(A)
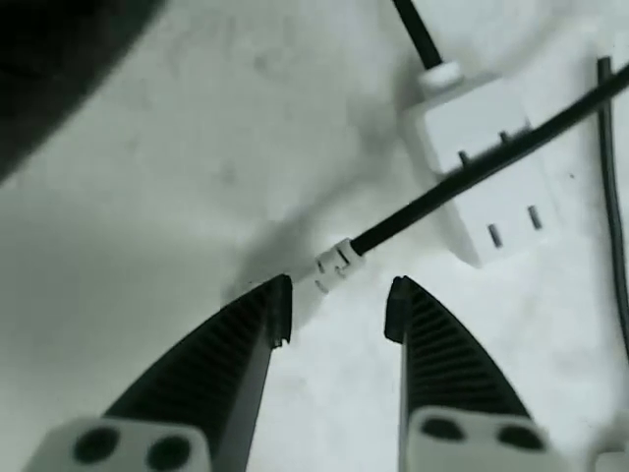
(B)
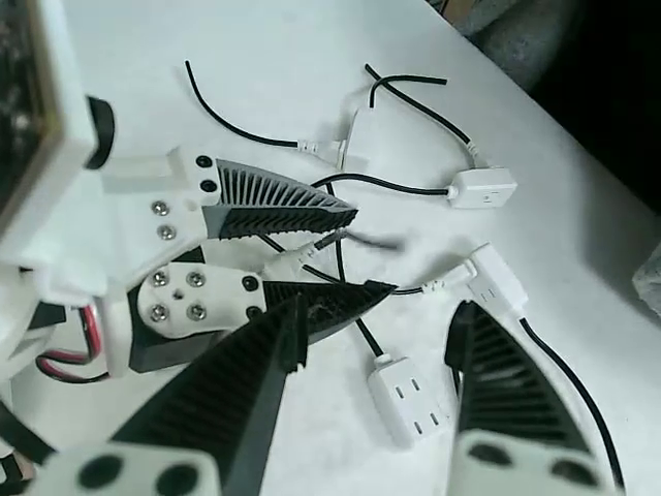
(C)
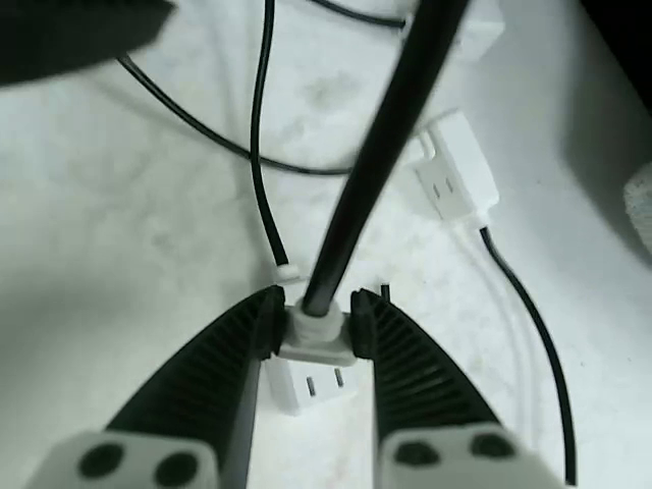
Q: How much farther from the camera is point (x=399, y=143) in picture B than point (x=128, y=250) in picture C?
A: 234 millimeters
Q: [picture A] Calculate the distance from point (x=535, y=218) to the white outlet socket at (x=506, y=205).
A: 10 millimeters
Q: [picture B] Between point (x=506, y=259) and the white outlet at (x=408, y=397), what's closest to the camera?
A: The white outlet at (x=408, y=397)
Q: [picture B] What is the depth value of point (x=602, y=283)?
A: 382 millimeters
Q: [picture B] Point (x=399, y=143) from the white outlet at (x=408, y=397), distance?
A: 226 millimeters
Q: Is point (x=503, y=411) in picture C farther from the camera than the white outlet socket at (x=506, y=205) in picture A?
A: Yes
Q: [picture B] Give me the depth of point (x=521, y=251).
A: 382 millimeters
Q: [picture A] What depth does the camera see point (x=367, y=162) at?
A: 144 millimeters
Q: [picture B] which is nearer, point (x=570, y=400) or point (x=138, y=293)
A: Point (x=138, y=293)
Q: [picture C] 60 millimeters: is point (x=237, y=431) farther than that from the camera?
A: Yes
